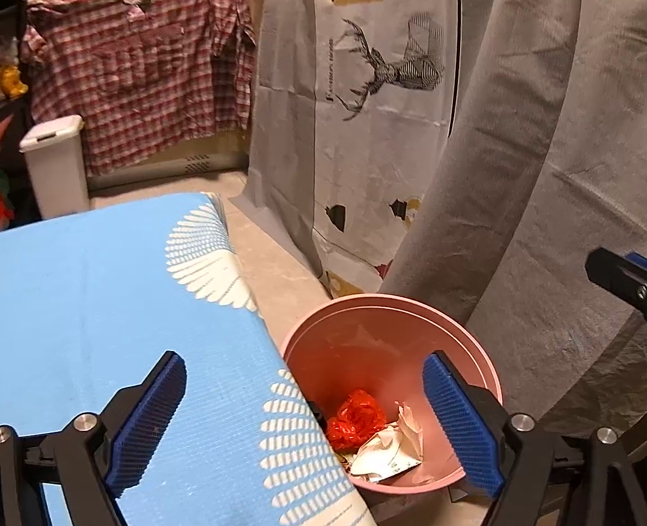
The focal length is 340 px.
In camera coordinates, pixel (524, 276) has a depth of 36.2 cm.
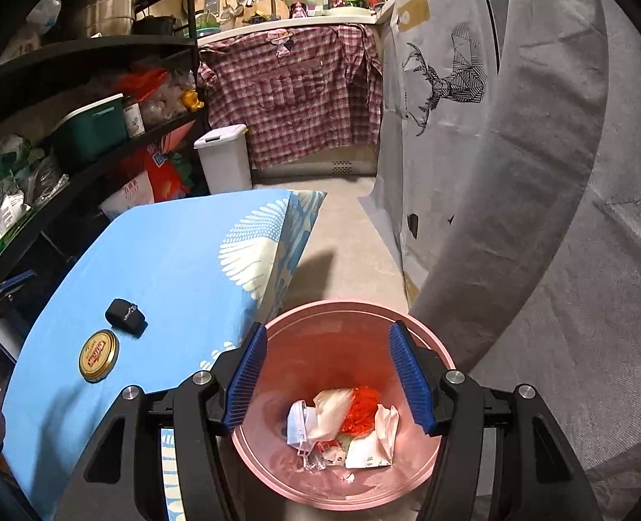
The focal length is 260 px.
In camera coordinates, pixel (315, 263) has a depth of 81.8 cm.
